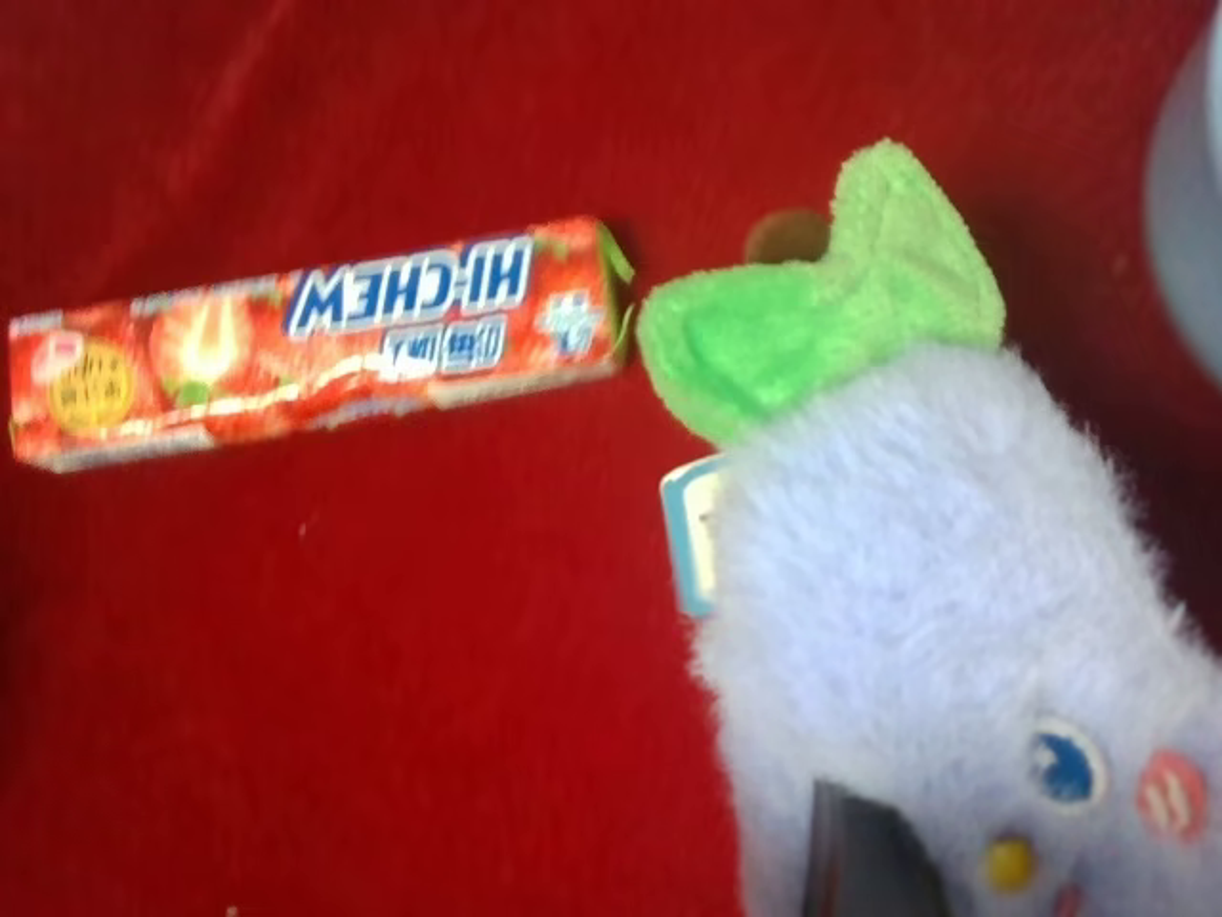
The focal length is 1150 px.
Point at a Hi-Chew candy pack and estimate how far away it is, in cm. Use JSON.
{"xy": [314, 341], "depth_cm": 23.5}
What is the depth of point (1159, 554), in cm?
22.9
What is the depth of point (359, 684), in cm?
23.7
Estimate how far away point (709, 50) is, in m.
0.256
